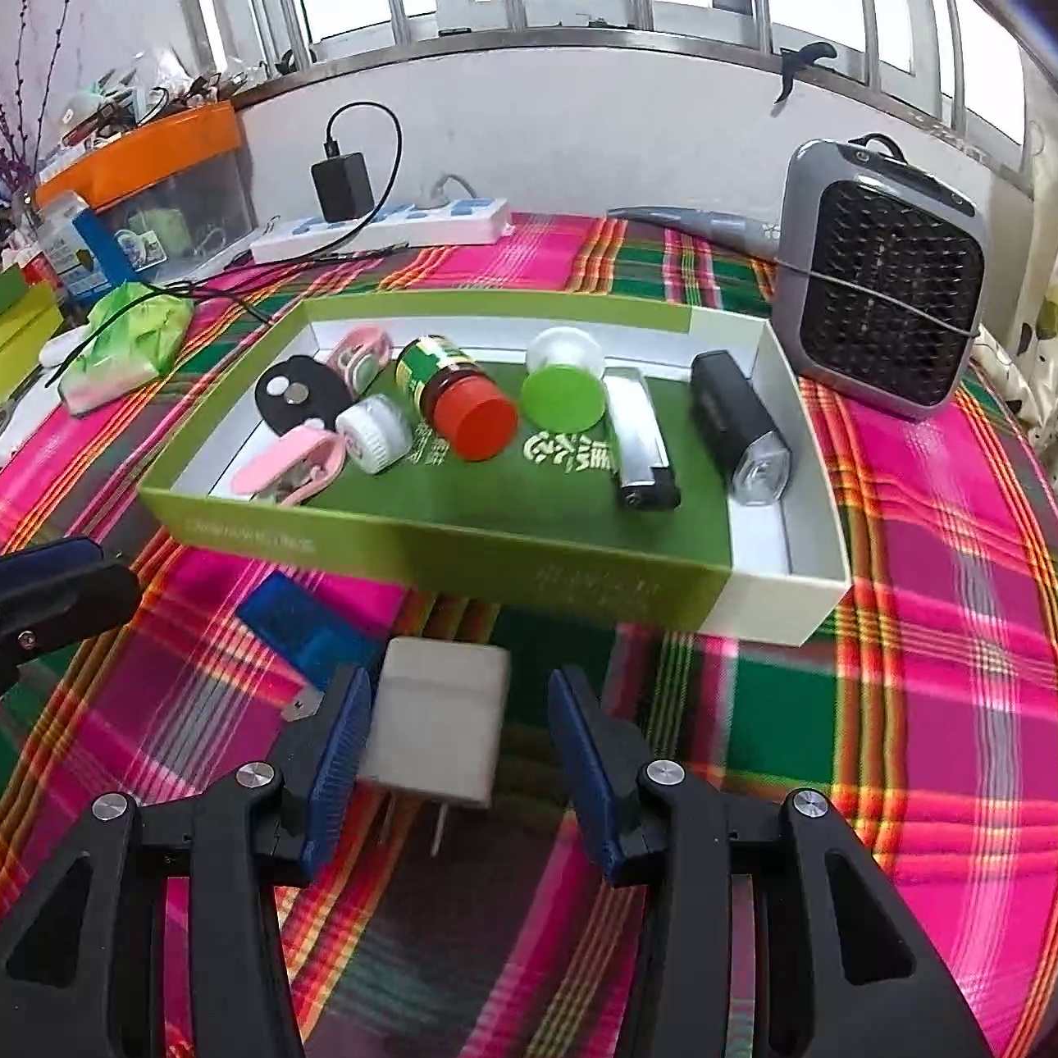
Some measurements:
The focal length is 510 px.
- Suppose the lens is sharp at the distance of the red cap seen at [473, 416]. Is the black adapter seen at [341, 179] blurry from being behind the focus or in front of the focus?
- Behind the focus
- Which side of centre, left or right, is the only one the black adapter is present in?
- Left
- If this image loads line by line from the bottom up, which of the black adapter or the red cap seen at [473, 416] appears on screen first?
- The red cap
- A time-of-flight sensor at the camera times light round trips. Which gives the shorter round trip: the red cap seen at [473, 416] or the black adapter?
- The red cap
